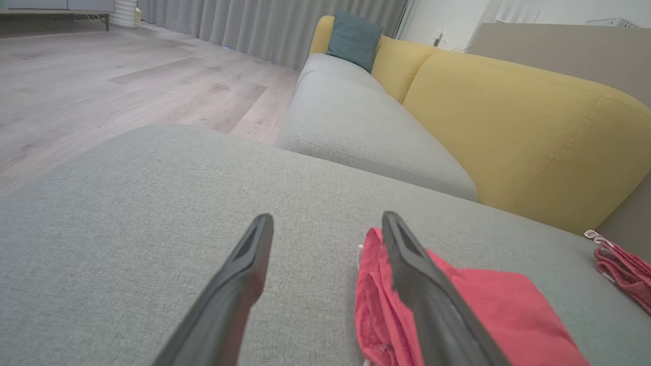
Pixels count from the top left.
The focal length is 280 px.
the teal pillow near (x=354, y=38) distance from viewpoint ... 2.60 m.
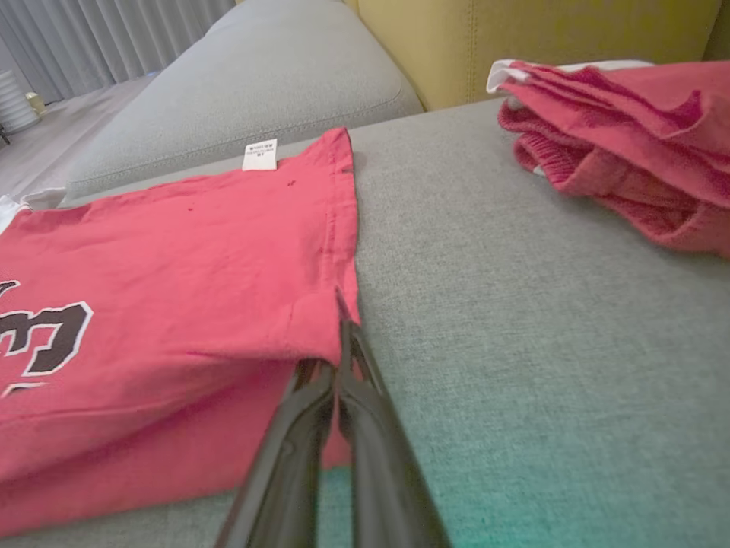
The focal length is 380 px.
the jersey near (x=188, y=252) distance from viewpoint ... 0.21 m.
